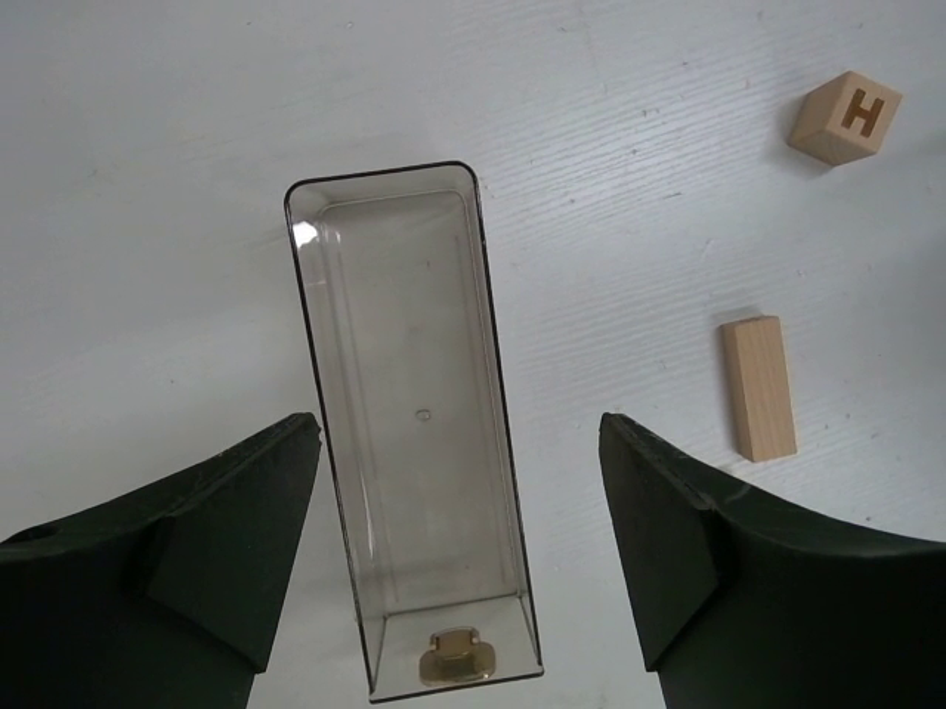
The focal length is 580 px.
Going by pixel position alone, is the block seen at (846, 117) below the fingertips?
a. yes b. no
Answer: b
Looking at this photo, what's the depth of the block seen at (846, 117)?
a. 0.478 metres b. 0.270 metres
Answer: b
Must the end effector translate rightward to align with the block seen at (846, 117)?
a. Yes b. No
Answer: a
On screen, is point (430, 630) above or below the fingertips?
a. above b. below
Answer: b
